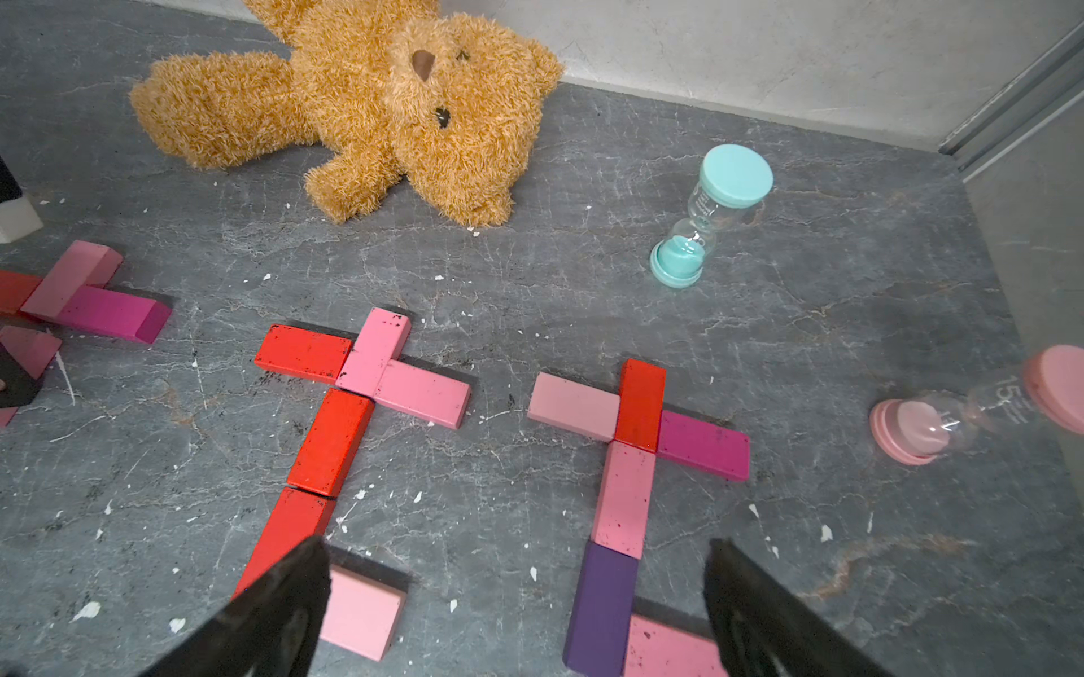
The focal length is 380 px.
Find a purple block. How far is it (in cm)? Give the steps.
Pixel: (600, 609)
Edges: (573, 605), (631, 616)
Apparent size = sqrt((631 - 573)**2 + (616 - 605)**2) = 59 px
Physical size ~ 3.3 cm
Depth = focal length * physical size / apparent size = 380 * 3.3 / 59 = 21.3 cm
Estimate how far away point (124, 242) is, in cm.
31.2
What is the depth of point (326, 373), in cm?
26.3
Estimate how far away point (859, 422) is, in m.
0.281
